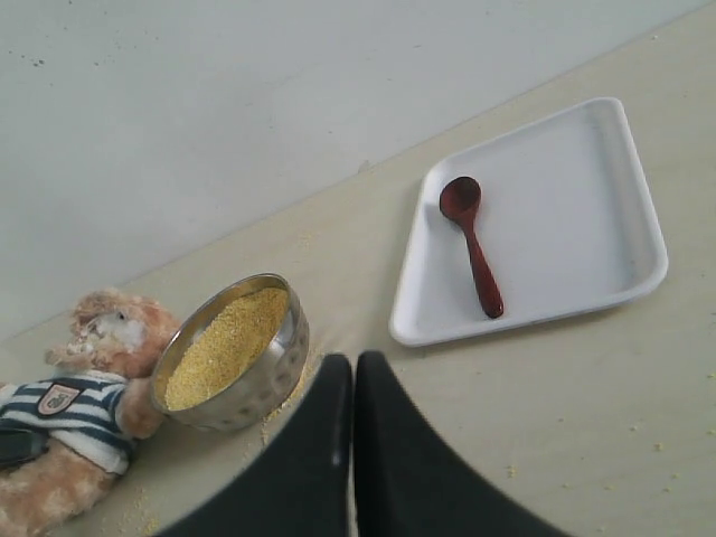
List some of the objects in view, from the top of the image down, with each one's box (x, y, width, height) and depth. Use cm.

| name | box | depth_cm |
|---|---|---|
| white tray | [389, 97, 279, 249] | 42.0 |
| dark red spoon | [440, 177, 63, 142] | 50.7 |
| metal bowl | [151, 273, 159, 158] | 40.2 |
| teddy bear | [0, 288, 180, 249] | 45.1 |

